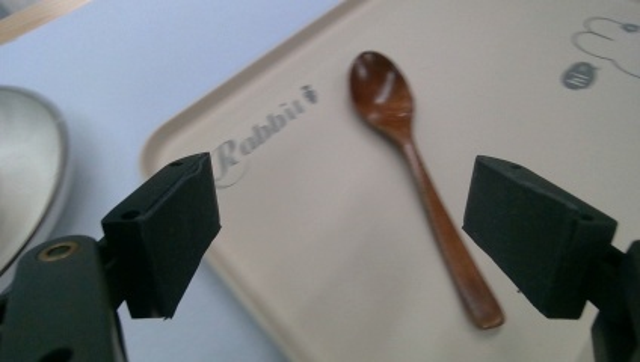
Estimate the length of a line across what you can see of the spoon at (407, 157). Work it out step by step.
Actual size: about 17.8 cm
Endpoints: (364, 54), (477, 327)
Apparent size = sqrt((477 - 364)^2 + (327 - 54)^2) = 295 px
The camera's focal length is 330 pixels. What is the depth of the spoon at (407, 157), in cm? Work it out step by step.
Depth = focal length * actual size / apparent size = 330 * 17.8 / 295 = 19.9 cm
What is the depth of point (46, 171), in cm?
21.2
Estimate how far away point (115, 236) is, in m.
0.070
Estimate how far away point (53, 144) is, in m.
0.213
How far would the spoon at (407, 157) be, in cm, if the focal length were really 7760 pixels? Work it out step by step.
Depth = focal length * actual size / apparent size = 7760 * 17.8 / 295 = 468.2 cm
